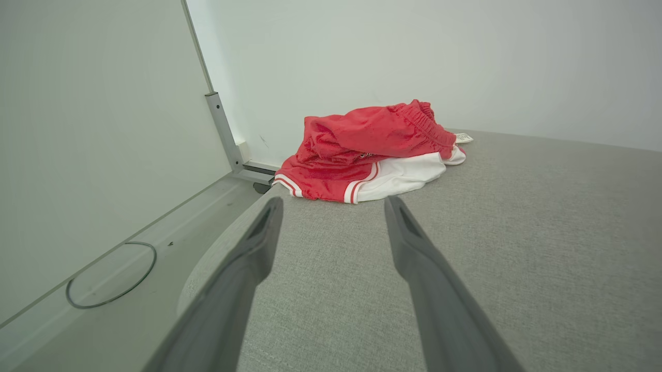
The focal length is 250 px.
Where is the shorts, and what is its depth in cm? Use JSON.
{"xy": [372, 150], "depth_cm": 30.3}
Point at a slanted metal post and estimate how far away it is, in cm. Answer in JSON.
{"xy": [223, 128], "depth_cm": 90.1}
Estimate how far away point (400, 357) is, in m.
0.192
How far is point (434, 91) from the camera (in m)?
0.626
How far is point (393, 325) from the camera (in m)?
0.207
